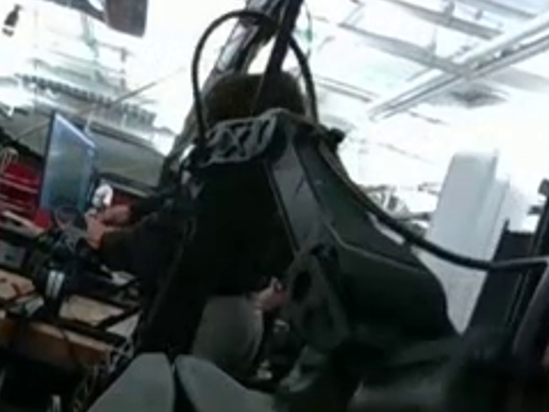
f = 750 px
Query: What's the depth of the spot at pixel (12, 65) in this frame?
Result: Looks like 529.7 cm.
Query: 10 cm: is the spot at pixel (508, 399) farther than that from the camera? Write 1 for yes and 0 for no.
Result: 1
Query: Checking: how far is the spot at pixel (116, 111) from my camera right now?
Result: 543.3 cm or so.
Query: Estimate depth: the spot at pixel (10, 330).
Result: The camera is 168.2 cm from the spot at pixel (10, 330).
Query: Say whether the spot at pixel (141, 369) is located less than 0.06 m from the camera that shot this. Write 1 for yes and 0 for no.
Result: 0
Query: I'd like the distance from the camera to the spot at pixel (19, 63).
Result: It's 530.7 cm away.
